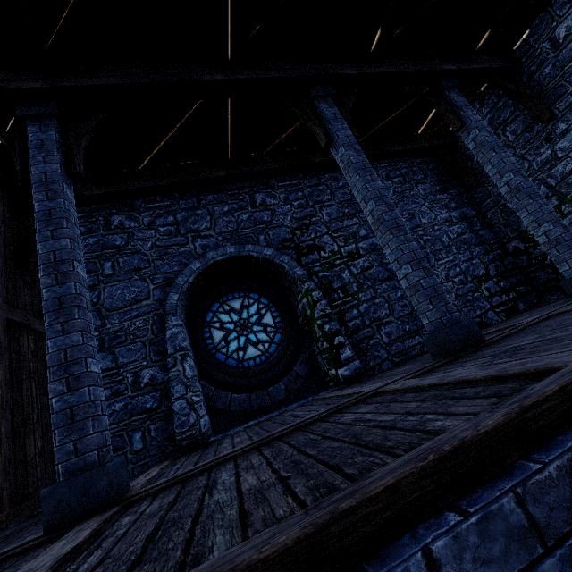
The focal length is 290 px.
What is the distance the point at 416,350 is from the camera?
6.81 m

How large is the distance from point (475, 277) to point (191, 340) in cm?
784

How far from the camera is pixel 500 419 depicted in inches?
44.0

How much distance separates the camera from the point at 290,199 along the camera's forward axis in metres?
7.94

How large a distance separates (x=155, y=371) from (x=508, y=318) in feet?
27.9

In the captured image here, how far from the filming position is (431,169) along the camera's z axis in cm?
953

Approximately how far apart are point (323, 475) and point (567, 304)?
211 inches

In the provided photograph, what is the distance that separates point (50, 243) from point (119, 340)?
284 centimetres

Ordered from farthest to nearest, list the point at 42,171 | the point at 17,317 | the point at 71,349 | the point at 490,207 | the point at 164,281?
the point at 490,207
the point at 164,281
the point at 17,317
the point at 42,171
the point at 71,349

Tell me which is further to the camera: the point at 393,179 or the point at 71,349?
the point at 393,179

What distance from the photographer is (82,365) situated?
300 centimetres

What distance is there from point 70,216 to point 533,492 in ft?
15.8

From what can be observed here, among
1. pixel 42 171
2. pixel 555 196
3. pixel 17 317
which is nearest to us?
pixel 42 171

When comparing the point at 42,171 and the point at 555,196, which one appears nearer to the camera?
the point at 42,171

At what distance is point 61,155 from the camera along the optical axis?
4023 millimetres

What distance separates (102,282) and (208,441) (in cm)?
394

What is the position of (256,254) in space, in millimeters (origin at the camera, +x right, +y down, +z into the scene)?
(-706, -771, 6953)

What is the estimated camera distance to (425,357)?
18.4 ft

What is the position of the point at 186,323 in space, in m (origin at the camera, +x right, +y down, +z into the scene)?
(-2.38, 0.89, 6.83)

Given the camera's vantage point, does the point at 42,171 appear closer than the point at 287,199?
Yes

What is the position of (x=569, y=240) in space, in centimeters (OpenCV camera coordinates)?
(512, -81, 516)

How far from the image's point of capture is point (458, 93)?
6.45 metres

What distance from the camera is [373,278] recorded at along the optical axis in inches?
291
